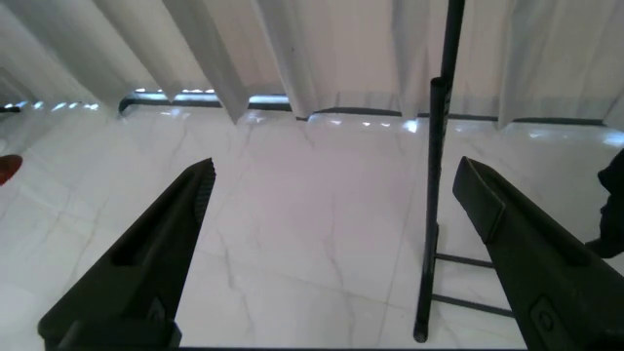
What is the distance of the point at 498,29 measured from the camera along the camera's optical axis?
1.155 m

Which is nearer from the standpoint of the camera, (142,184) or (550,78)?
(550,78)

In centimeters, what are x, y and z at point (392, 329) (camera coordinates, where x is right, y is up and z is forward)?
(24.9, -47.1, 97.9)

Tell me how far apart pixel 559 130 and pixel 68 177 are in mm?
2554

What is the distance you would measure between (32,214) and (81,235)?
1.498 feet

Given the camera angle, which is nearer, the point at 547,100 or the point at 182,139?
the point at 547,100

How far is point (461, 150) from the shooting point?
1350mm

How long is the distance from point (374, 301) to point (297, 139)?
89.1 cm

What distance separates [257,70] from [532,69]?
1.249 meters

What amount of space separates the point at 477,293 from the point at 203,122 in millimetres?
1657

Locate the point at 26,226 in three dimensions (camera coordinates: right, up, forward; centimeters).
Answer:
(-152.8, -26.4, 167.0)

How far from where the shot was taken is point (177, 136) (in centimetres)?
189.5

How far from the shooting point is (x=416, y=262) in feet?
3.602

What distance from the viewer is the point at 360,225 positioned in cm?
124.4

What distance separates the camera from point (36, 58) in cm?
210.7

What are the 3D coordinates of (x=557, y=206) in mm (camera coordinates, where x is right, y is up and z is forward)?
(864, -102, 1109)

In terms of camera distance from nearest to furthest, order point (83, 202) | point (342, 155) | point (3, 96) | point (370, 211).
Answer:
point (370, 211), point (342, 155), point (83, 202), point (3, 96)

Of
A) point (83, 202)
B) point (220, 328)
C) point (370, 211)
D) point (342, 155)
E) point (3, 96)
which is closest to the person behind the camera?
point (220, 328)

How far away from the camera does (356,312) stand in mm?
1036

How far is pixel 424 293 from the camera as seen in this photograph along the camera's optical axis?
993 mm

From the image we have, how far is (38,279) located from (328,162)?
4.687 feet

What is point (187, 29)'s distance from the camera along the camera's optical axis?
1.448 metres
